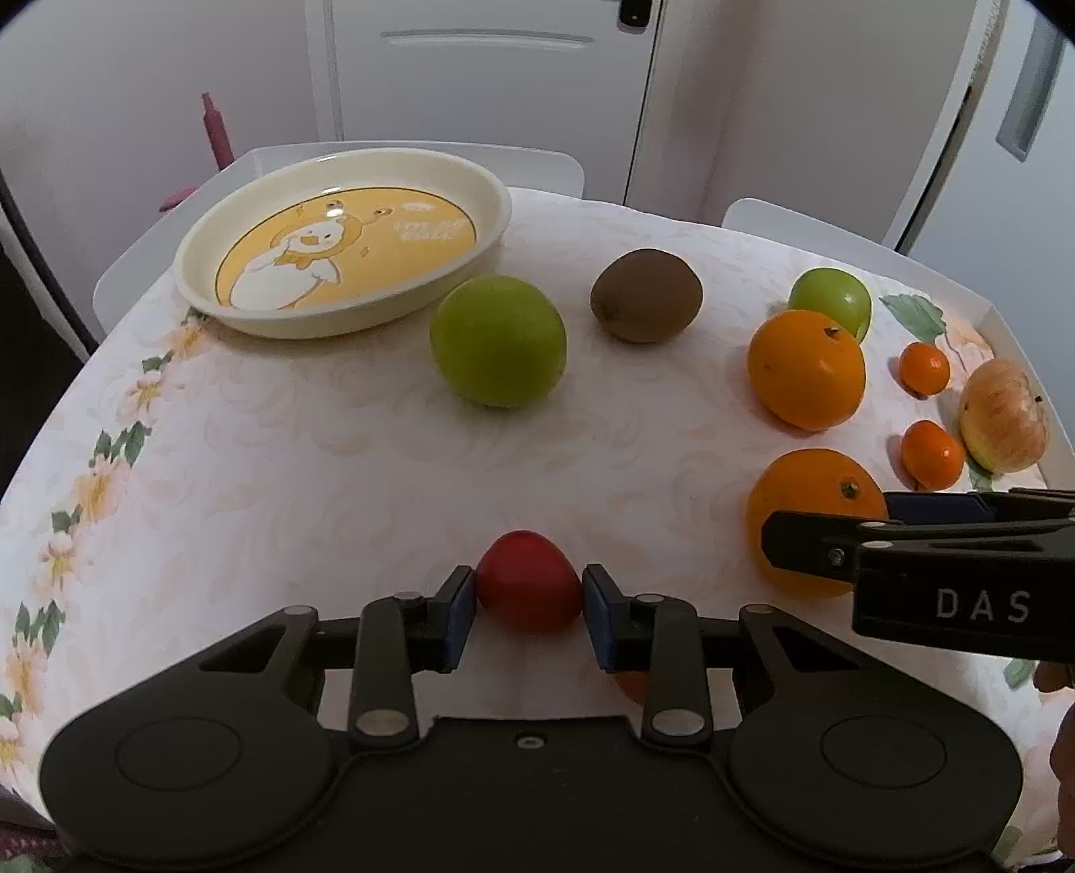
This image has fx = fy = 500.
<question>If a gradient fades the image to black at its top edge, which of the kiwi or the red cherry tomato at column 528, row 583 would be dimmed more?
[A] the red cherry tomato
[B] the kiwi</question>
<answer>B</answer>
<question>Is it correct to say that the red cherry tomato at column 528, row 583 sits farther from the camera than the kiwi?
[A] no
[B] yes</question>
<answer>A</answer>
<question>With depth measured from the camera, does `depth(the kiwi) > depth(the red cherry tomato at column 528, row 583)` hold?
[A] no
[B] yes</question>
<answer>B</answer>
